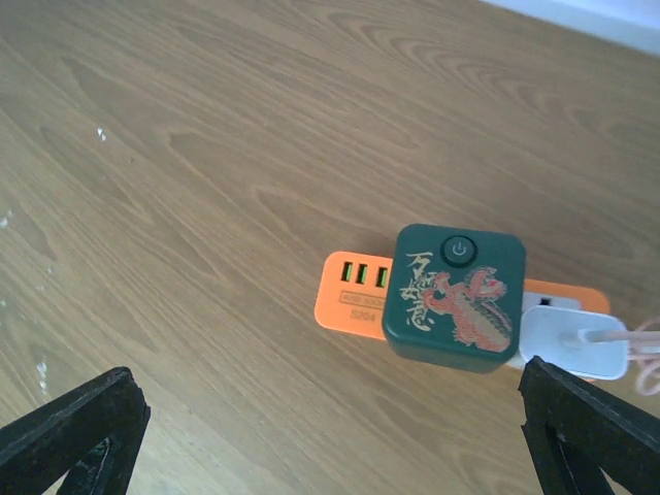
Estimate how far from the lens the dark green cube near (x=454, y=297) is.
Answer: ~17.0 cm.
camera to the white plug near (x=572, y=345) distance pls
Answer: ~17.1 cm.
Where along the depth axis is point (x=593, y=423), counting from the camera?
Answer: ~6.9 cm.
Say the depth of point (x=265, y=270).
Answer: ~29.7 cm.
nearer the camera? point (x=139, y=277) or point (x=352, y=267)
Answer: Point (x=352, y=267).
